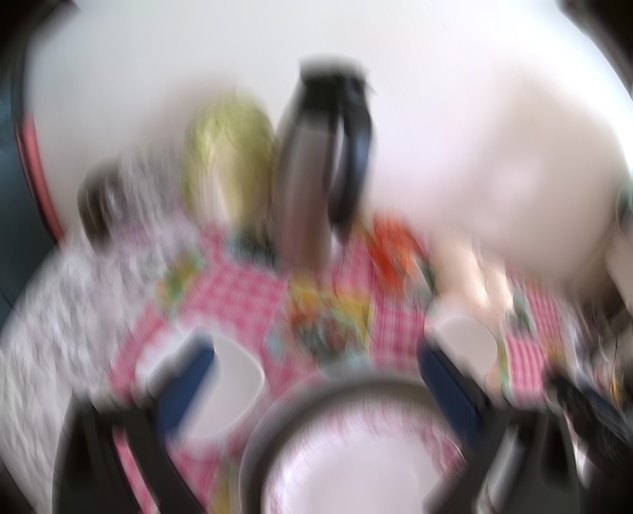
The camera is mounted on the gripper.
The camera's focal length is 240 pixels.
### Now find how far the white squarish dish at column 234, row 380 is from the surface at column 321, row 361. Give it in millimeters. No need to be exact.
Close to 106mm.

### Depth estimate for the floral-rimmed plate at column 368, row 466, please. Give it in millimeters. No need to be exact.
I'd say 165mm.

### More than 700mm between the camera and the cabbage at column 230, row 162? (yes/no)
No.

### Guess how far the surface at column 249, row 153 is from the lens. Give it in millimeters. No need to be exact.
Close to 277mm.

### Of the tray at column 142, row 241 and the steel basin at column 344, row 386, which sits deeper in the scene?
The tray, I'd say.

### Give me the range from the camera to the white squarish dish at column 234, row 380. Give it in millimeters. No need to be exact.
Looks like 195mm.

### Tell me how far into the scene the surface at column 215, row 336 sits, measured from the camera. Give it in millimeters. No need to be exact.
Estimated at 210mm.

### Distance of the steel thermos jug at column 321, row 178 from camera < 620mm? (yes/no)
Yes.

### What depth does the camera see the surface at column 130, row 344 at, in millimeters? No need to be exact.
The depth is 232mm.

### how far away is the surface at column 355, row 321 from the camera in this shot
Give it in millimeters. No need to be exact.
I'd estimate 306mm.

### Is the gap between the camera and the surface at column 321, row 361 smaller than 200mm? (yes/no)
No.

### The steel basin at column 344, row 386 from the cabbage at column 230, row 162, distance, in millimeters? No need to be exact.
Roughly 285mm.

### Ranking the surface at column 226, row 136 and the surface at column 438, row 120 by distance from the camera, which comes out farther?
That's the surface at column 438, row 120.

